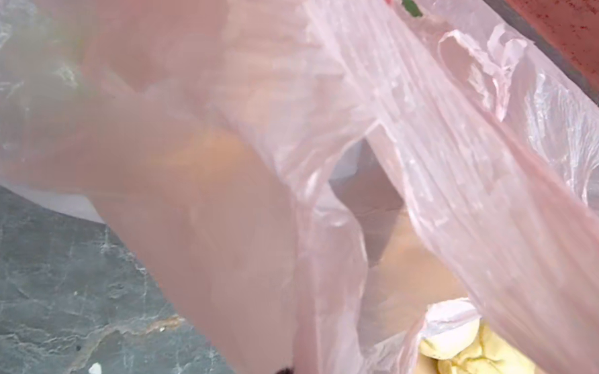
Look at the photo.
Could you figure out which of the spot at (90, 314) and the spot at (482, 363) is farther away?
the spot at (482, 363)
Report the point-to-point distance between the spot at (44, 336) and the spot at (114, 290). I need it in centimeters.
roughly 3.8 centimetres
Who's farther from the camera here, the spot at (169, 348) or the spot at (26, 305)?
the spot at (169, 348)
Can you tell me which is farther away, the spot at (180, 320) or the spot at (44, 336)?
the spot at (180, 320)
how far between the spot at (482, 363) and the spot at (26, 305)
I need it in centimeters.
roughly 31.3 centimetres
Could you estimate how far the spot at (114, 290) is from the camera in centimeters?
roughly 26.4 centimetres
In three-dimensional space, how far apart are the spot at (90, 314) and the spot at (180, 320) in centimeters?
roughly 5.1 centimetres
